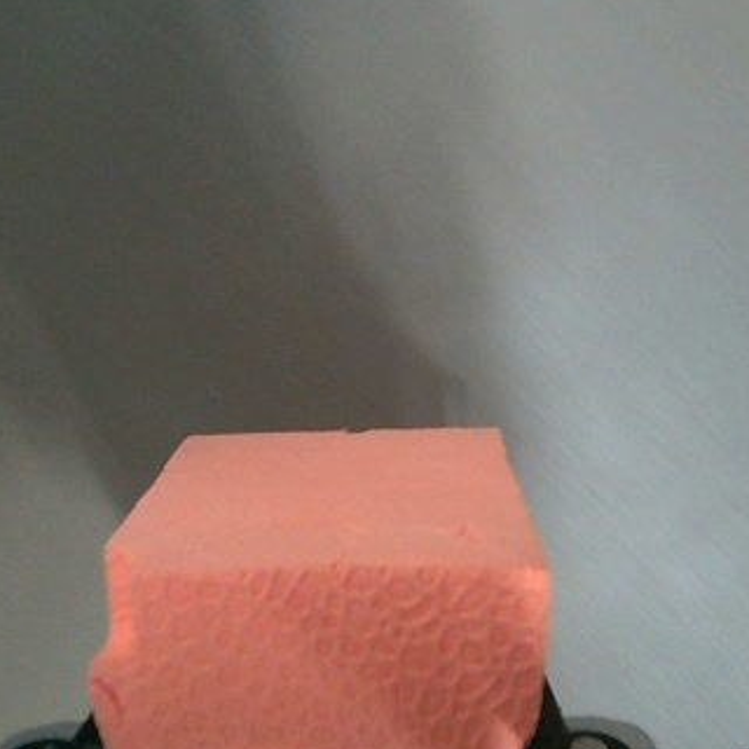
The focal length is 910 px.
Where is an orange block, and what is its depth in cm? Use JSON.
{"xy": [317, 670], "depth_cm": 11.6}
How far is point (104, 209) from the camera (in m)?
0.192
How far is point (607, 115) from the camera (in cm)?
18.8
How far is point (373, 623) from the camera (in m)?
0.115
